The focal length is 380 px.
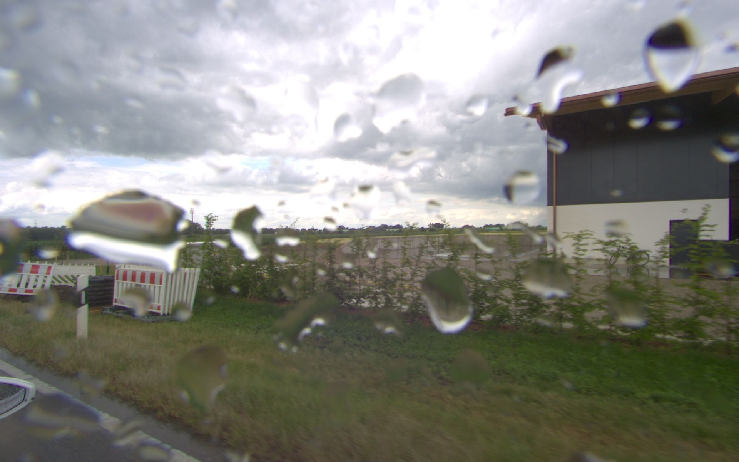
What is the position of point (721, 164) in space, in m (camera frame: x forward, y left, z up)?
(17.19, -16.00, 3.19)

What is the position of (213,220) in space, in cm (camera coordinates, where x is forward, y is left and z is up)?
(1101, 456, 50)

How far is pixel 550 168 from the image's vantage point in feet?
68.3

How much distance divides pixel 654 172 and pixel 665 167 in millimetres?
485

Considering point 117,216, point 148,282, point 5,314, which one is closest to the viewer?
point 5,314

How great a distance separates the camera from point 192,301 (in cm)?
914

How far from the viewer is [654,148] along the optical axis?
727 inches

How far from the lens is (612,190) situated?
1940cm

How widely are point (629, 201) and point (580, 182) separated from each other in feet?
7.83

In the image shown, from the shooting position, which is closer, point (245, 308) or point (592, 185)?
point (245, 308)

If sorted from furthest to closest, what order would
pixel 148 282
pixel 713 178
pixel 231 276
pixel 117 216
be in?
pixel 117 216
pixel 713 178
pixel 231 276
pixel 148 282

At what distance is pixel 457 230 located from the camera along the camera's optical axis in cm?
725

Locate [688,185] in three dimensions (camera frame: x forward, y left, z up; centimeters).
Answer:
(1781, -1500, 238)

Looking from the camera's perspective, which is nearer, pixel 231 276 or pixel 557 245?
pixel 231 276

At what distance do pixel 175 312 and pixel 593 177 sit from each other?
20.2 metres

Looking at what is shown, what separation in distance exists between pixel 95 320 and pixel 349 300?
201 inches

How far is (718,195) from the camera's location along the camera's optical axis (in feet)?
56.7

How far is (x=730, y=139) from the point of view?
17017 millimetres

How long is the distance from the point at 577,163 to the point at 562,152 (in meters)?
0.97

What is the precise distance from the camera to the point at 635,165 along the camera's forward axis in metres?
18.9

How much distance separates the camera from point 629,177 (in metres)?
19.0

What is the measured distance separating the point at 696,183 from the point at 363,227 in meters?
18.1

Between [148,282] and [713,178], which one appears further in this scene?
[713,178]
